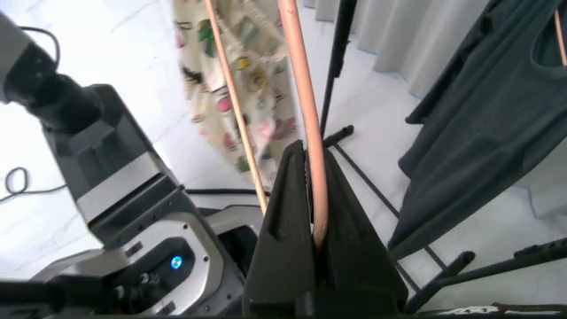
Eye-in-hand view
the spot at pixel (x=366, y=42) → the spot at pixel (x=362, y=165) length (m) = 0.76
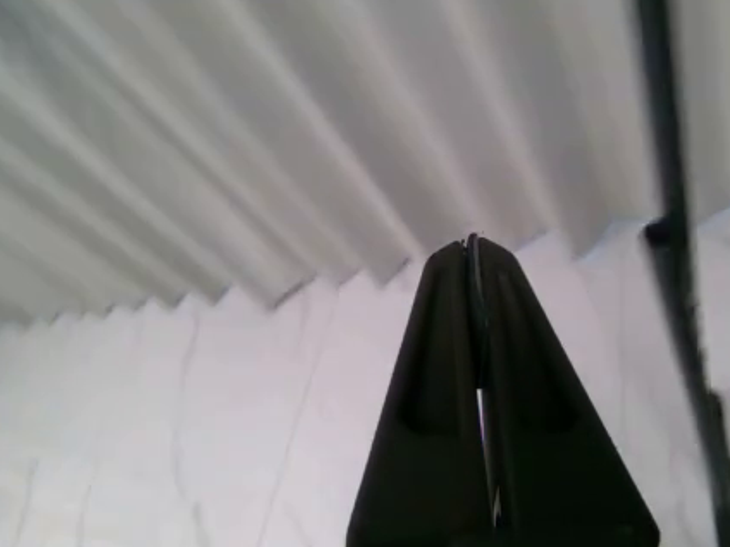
the spot at pixel (x=696, y=148) → the spot at pixel (x=145, y=229) length (m) = 1.43
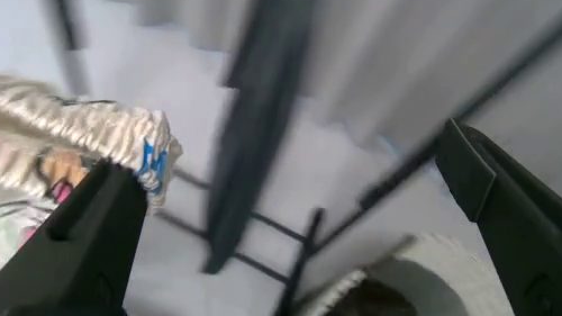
the spot at pixel (x=281, y=202) → the spot at pixel (x=431, y=288) length (m) = 0.51
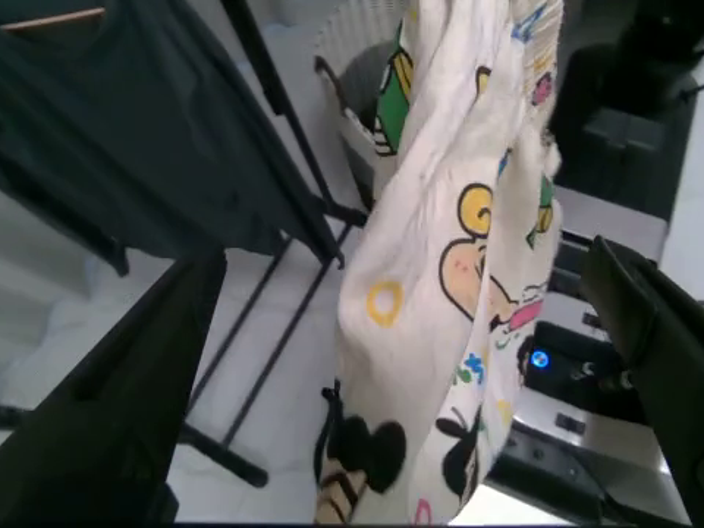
the spot at pixel (x=8, y=255) → the spot at pixel (x=563, y=261) length (m) = 1.31
